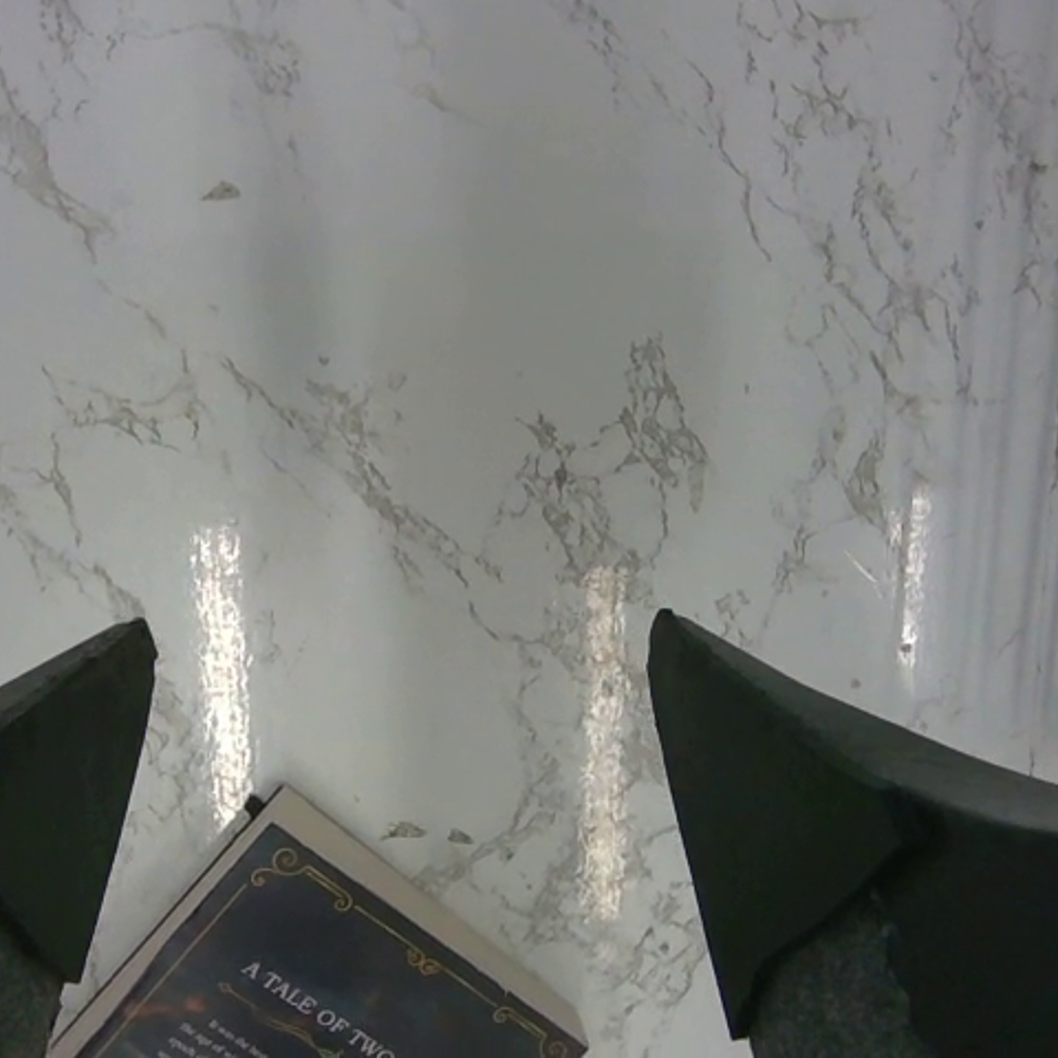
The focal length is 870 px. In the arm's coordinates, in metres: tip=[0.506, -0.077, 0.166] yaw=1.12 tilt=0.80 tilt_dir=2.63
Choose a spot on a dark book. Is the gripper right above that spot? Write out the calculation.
Dark book: at (331, 970)
Spot straight below the gripper: (377, 552)
Offset right in the image ≈ -0.018 m
Offset up in the image ≈ -0.142 m
Image right, in the arm's axes = (cos(yaw), sin(yaw)) = (cos(1.12), sin(1.12)) = (0.436, 0.900)
Image up, in the arm's axes = (-sin(yaw), cos(yaw)) = (-0.900, 0.436)
Move = offset right × image right + offset up × image up = -0.018 × (0.436, 0.900) + (-0.142) × (-0.900, 0.436) = (0.120, -0.078) m
New position = tip + move = (0.506, -0.077) + (0.120, -0.078) = (0.626, -0.155) m
Distance to move = √(0.120² + (-0.078)²) = 0.143 m
Lined up (within 0.02 m)? 0.143 ≥ 0.02, so no
